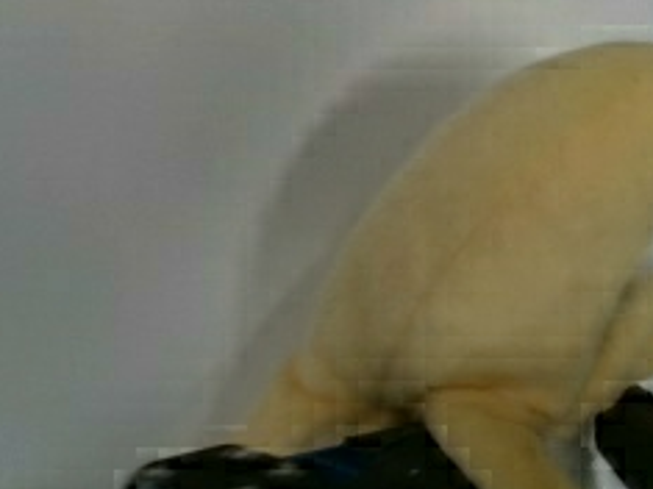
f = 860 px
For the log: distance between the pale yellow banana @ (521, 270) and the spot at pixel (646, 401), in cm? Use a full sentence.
Measured in 3D, the distance from the pale yellow banana @ (521, 270) to the spot at pixel (646, 401) is 3.5 cm.

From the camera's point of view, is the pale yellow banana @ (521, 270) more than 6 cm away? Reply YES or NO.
YES

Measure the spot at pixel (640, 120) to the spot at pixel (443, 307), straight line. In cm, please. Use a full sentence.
The actual distance between the spot at pixel (640, 120) and the spot at pixel (443, 307) is close to 4.4 cm.

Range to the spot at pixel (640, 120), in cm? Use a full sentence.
From the lens, the spot at pixel (640, 120) is about 13.9 cm away.

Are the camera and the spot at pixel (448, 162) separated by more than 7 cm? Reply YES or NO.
YES

